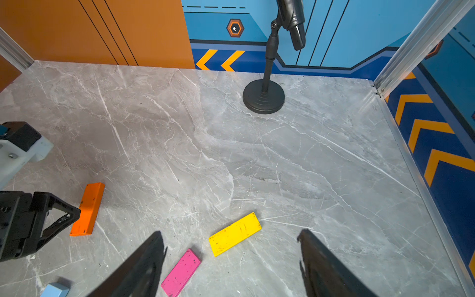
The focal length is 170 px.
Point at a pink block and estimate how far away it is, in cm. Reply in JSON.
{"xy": [174, 284], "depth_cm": 25.6}
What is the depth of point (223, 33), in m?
0.470
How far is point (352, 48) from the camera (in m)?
0.458
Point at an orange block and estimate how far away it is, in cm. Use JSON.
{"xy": [83, 226], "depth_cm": 30.0}
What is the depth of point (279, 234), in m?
0.298
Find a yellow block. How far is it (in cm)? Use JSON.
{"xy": [235, 233], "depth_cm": 28.7}
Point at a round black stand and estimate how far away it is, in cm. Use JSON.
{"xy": [264, 103], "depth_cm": 43.6}
